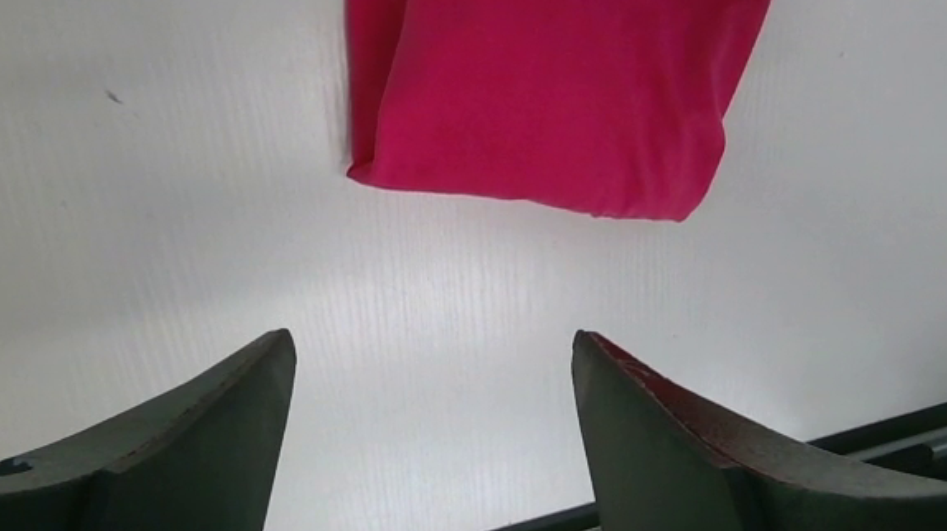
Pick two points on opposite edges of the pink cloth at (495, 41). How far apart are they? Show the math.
True size: about 18.2 cm
Edges: (348, 41), (753, 41)
Apparent size = 753 - 348 = 405 px
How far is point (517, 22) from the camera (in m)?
0.26
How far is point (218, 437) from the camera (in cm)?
10.1
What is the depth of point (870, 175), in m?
0.40
